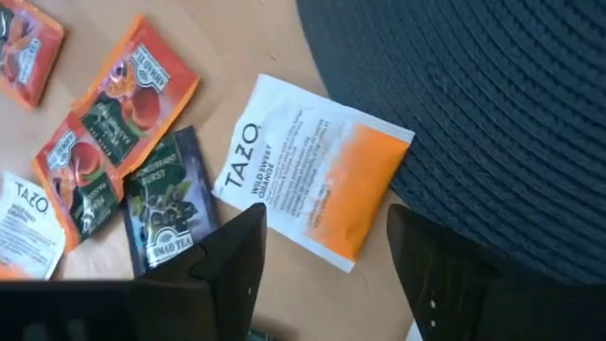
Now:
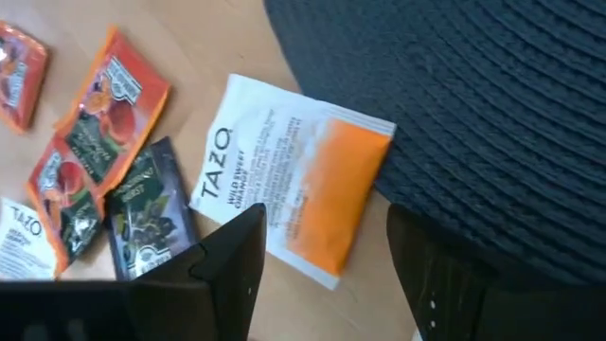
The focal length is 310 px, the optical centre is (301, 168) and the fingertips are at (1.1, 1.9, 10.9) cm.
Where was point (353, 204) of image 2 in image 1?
[371, 199]
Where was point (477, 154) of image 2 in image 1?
[479, 165]
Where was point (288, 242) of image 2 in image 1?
[309, 231]
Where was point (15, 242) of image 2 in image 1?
[17, 217]
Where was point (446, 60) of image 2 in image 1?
[459, 82]
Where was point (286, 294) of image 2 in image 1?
[303, 276]
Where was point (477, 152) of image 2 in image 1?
[479, 163]
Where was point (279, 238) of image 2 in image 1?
[301, 227]
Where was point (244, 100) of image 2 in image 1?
[274, 100]
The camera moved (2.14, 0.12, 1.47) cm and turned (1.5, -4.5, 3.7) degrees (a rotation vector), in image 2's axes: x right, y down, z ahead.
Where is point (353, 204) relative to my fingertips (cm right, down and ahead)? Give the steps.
Same point in image 1: (371, 199)
Lens distortion: small
Corrected for the turn = (371, 199) rotated by (-1.5, 4.5, -3.7) degrees = (400, 202)
Parallax in x = 400 - 353 = 47 px
Pixels from centre = 400 - 301 = 99 px
Depth = (focal length × move right - pixels from centre × move ahead) / parallax = (310 × 2.14 - 99 × 1.47) / 47 = (663.4 - 145.53) / 47 = 517.87 / 47 = 11.0 cm
Right of the camera = (x - centre x) × depth / focal length = (353 - 301) × 11.0 / 310 = 1.8 cm
Down from the camera = (y - centre y) × depth / focal length = (204 - 168) × 11.0 / 310 = 1.3 cm
Offset = (right, down, depth) - fingertips = (1.8, 1.3, 11.0) - (1.1, 1.9, 10.9) = (0.7, -0.6, 0.1) cm
If I closed now, would that point be between the fingertips? yes
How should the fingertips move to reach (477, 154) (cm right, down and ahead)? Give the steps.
Same point in image 1: (479, 165)
Lens distortion: small
Corrected for the turn = (479, 165) rotated by (-1.5, 4.5, -3.7) degrees = (513, 160)
Parallax in x = 513 - 477 = 36 px
Pixels from centre = 513 - 301 = 212 px
Depth = (focal length × move right - pixels from centre × move ahead) / parallax = (310 × 2.14 - 212 × 1.47) / 36 = (663.4 - 311.64) / 36 = 351.76 / 36 = 9.8 cm
Right of the camera = (x - centre x) × depth / focal length = (477 - 301) × 9.8 / 310 = 5.6 cm
Down from the camera = (y - centre y) × depth / focal length = (154 - 168) × 9.8 / 310 = -0.4 cm
Offset = (right, down, depth) - fingertips = (5.6, -0.4, 9.8) - (1.1, 1.9, 10.9) = (4.5, -2.3, -1.1) cm
If I closed now, would that point be between the fingertips? no
